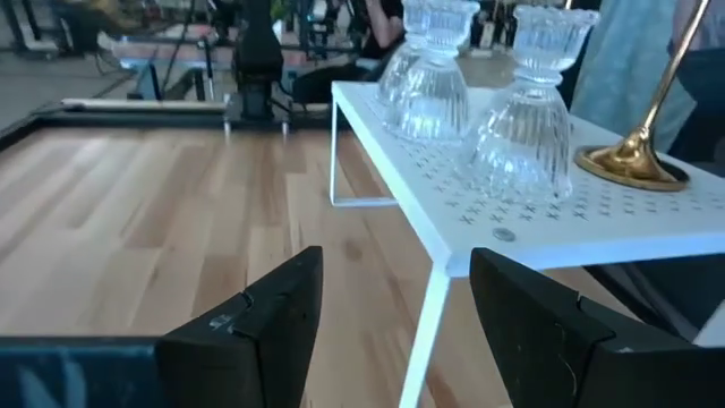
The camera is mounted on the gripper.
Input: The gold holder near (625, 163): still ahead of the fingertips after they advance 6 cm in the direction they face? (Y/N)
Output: Y
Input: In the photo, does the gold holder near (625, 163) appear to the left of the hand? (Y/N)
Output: N
